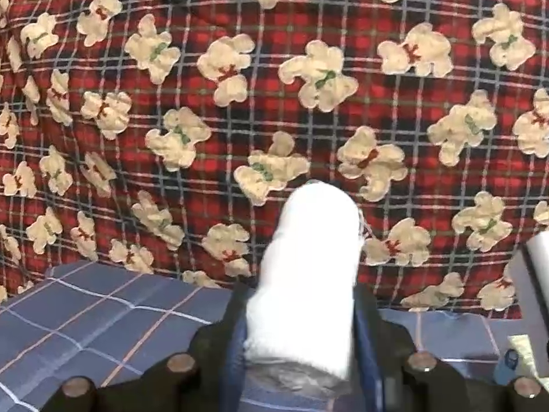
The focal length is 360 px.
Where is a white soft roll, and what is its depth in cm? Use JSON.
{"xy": [300, 310], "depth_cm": 9.8}
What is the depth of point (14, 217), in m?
0.45
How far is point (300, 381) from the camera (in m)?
0.09
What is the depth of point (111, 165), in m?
0.39
